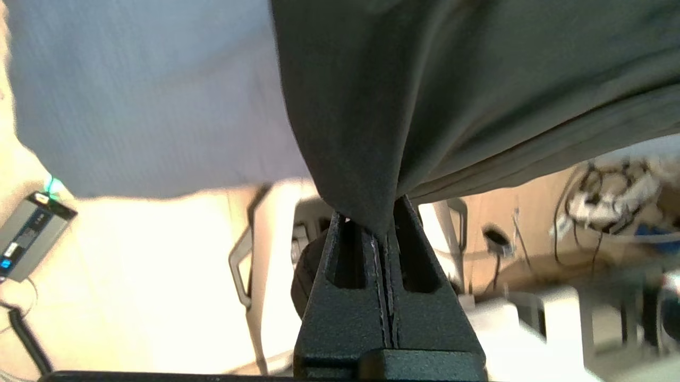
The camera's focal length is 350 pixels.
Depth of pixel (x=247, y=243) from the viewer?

~0.737 meters.

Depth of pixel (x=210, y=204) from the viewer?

~0.895 meters.

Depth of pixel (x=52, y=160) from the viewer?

~0.340 meters.

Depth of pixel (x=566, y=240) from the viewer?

~1.361 meters.

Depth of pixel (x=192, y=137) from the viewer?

~0.335 meters.

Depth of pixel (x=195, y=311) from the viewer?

~1.019 meters.

